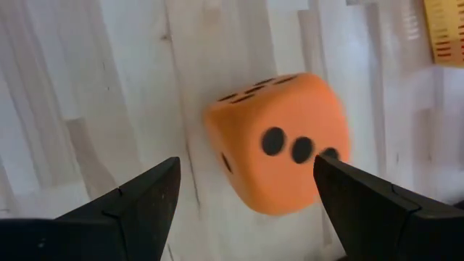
What is the current distance between the fingertips and the orange die near (279, 153)? I need it in cm. No need to be exact.
Answer: 4
